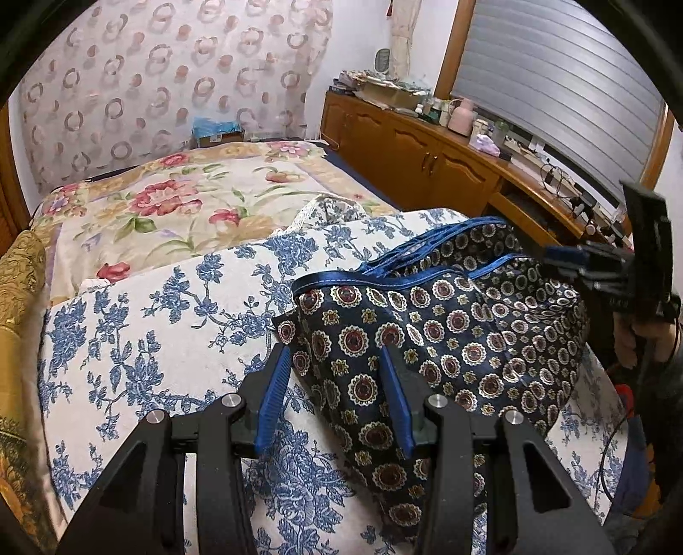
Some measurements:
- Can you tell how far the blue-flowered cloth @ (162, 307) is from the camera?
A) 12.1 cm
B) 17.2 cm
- B
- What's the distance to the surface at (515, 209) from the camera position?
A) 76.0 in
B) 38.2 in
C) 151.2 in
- B
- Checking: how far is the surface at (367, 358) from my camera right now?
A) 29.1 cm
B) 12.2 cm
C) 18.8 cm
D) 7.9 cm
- B
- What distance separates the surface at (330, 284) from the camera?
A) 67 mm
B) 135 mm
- B
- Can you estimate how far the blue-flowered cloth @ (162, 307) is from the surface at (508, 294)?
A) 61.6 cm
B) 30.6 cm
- B
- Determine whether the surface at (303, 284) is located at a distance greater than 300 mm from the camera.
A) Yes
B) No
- B
